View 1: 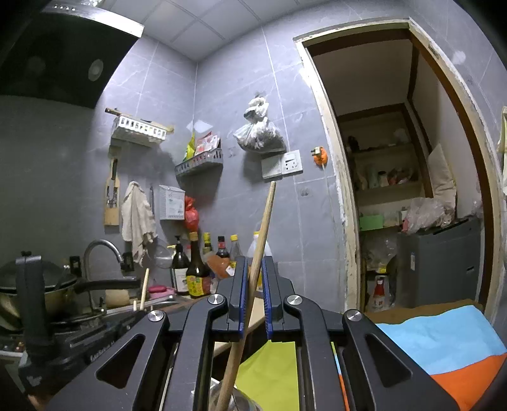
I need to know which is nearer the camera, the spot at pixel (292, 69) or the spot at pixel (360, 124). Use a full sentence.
Checking the spot at pixel (292, 69) against the spot at pixel (360, 124), the one with less depth is the spot at pixel (292, 69).
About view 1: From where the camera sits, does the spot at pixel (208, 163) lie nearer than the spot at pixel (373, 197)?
Yes
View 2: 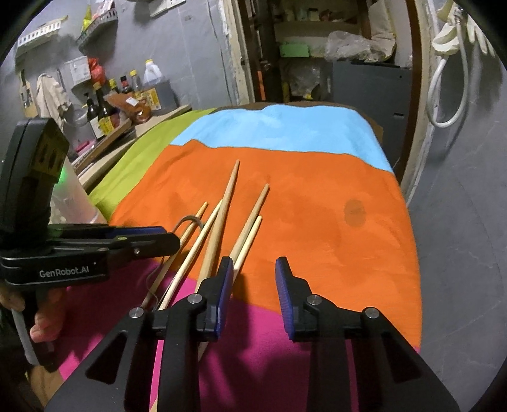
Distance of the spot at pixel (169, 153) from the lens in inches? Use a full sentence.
In camera coordinates, the spot at pixel (169, 153) has a depth of 11.5 inches.
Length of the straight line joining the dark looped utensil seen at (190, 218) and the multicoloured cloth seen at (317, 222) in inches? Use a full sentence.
The actual distance between the dark looped utensil seen at (190, 218) and the multicoloured cloth seen at (317, 222) is close to 4.7 inches.
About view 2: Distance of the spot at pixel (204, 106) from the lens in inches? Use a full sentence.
The picture puts the spot at pixel (204, 106) at a depth of 27.1 inches.
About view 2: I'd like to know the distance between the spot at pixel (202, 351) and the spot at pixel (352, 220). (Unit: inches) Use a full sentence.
The straight-line distance between the spot at pixel (202, 351) and the spot at pixel (352, 220) is 6.1 inches.
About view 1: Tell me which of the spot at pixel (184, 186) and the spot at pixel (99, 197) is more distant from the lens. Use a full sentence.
Of the spot at pixel (184, 186) and the spot at pixel (99, 197), the one farther from the camera is the spot at pixel (184, 186).
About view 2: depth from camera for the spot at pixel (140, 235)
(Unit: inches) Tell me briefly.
The depth of the spot at pixel (140, 235) is 5.0 inches.
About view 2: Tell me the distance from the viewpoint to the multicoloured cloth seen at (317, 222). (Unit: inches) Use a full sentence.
The distance from the camera to the multicoloured cloth seen at (317, 222) is 6.4 inches.
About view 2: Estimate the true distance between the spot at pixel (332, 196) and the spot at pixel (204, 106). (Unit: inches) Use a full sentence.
The straight-line distance between the spot at pixel (332, 196) and the spot at pixel (204, 106) is 27.8 inches.
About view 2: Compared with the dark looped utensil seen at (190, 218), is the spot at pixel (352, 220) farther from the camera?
No
